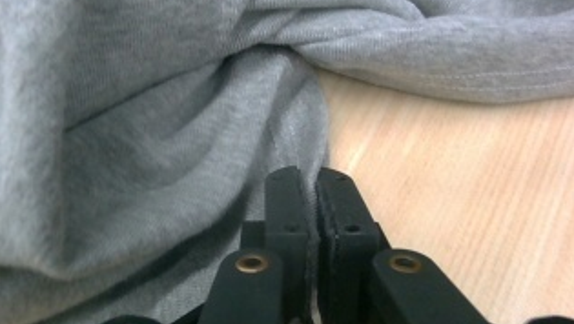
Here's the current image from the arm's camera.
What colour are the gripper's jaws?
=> Black
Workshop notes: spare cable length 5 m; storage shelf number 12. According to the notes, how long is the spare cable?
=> The spare cable is 5 m long.
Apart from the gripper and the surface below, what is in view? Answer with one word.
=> Cloth
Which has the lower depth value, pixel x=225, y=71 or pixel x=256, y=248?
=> pixel x=256, y=248
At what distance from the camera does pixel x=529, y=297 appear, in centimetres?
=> roughly 11.4 cm
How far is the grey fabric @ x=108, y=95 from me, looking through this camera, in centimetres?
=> roughly 8.6 cm
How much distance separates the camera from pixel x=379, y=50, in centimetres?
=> roughly 11.5 cm
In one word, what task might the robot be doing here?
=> Folding
